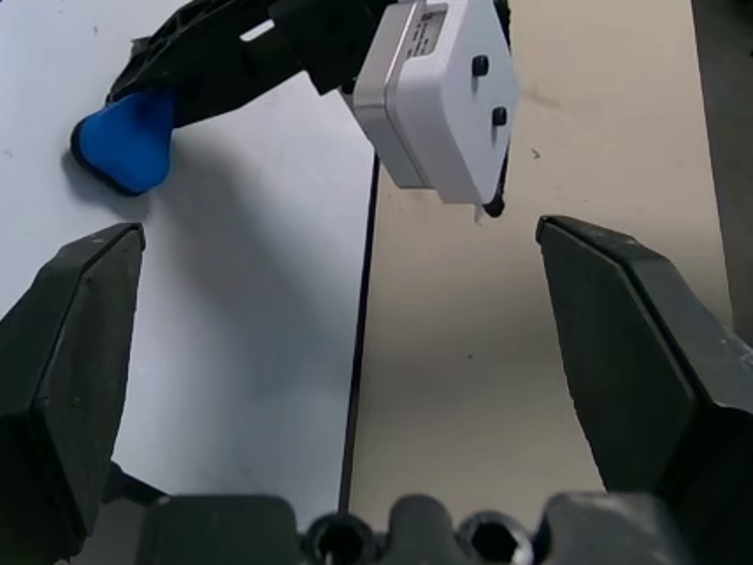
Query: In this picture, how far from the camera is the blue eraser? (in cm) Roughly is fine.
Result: About 24 centimetres.
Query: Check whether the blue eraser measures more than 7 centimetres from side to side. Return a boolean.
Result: False
